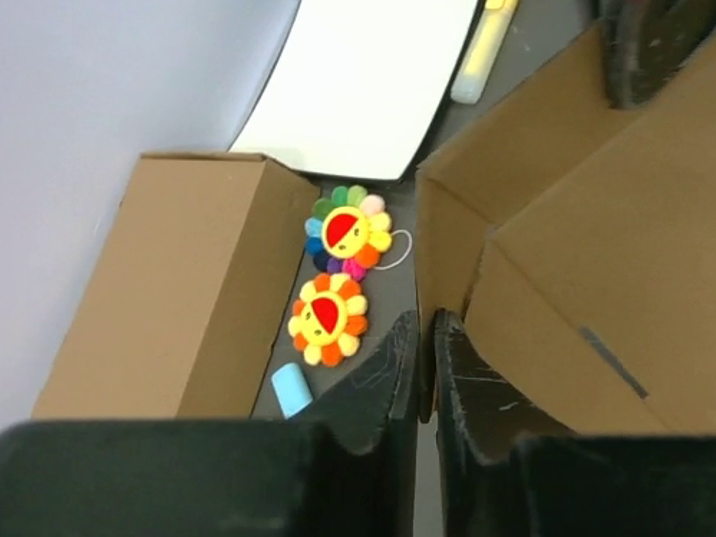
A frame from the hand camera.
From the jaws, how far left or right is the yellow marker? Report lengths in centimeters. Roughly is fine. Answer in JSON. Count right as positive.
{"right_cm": 5}
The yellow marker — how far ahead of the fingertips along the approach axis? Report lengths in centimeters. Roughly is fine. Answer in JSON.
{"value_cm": 32}
